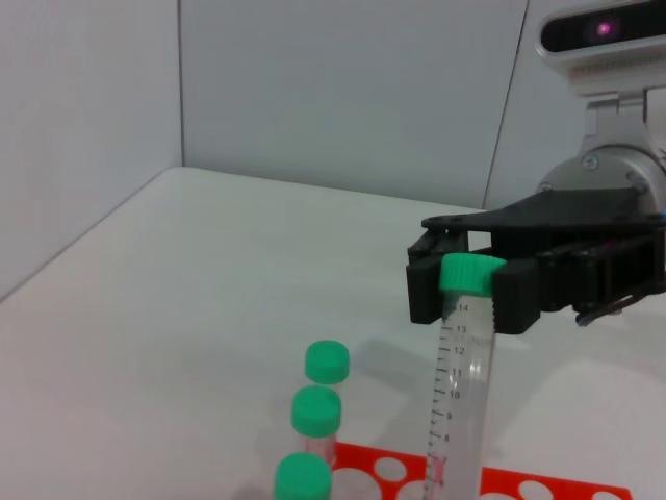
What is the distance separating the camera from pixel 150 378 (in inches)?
17.28

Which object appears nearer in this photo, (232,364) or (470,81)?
(232,364)

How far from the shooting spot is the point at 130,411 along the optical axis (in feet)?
1.343

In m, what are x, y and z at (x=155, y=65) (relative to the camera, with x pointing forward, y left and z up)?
(0.674, 0.180, 0.198)

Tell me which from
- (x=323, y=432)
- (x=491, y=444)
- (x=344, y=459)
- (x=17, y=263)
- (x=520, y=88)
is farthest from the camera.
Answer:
(x=520, y=88)

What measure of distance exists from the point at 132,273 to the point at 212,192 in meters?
0.194

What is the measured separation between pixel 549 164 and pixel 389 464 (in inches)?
20.29

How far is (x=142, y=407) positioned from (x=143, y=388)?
0.062 feet

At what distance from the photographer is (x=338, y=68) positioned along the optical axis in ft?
2.330

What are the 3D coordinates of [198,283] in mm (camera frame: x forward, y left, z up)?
(549, 111, -27)

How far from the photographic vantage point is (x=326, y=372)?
28.3 cm

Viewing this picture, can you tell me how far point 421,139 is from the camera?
2.423 feet

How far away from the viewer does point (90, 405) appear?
0.411 m

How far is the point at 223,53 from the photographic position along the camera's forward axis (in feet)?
2.356

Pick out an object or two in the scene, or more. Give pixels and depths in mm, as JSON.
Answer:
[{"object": "capped tubes", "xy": [315, 411], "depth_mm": 256}]

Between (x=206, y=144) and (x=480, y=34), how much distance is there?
13.32 inches

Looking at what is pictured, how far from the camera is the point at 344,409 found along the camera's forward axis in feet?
1.413

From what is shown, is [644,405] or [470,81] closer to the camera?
[644,405]
